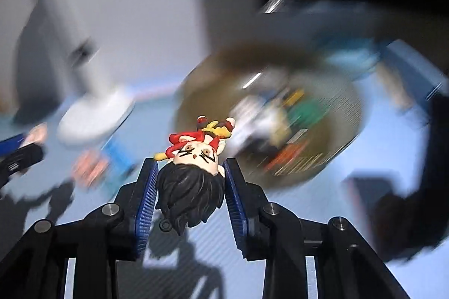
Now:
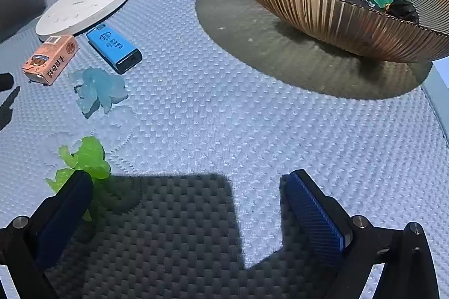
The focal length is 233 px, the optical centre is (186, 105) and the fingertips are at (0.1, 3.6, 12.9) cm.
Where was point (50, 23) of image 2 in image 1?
[72, 129]
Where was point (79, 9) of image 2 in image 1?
[93, 121]
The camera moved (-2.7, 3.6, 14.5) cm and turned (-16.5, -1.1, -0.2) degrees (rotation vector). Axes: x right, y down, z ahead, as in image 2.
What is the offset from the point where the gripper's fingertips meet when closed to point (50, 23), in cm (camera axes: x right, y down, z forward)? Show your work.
Match in image 1: (72, 129)
Lens distortion: too large to triangulate
Depth by eye ≈ 25.9 cm
Right of the camera ≈ -18.2 cm
Down from the camera ≈ -10.9 cm
Offset = (right, down, depth) − fingertips = (-18.2, -10.9, 25.9) − (0.1, 3.6, 12.9) = (-18.3, -14.5, 13.0) cm
Would closing now pinch that exact spot? no
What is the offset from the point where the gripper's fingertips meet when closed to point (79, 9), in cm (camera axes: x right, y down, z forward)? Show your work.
Match in image 1: (93, 121)
Lens distortion: too large to triangulate
Depth by eye ≈ 26.0 cm
Right of the camera ≈ -14.0 cm
Down from the camera ≈ -12.4 cm
Offset = (right, down, depth) − fingertips = (-14.0, -12.4, 26.0) − (0.1, 3.6, 12.9) = (-14.1, -16.0, 13.1) cm
Would closing now pinch that exact spot? no
